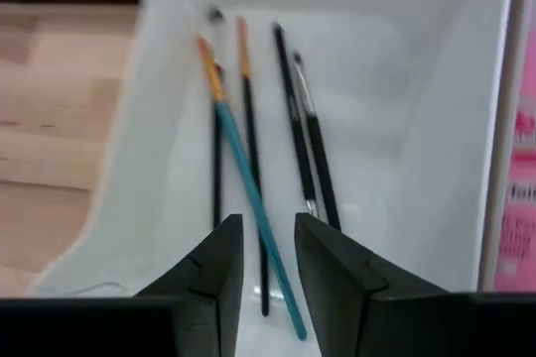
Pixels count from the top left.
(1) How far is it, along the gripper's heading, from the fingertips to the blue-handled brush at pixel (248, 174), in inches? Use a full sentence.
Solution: Along the tool axis, the blue-handled brush at pixel (248, 174) sits beyond the tool tip by 3.0 in.
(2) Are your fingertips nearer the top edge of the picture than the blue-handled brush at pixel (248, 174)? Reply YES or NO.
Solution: NO.
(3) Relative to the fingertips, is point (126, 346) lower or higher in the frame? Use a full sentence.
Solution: In the frame, point (126, 346) appears lower than the fingertips.
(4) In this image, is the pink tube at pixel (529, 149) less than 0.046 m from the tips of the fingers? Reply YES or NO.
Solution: NO
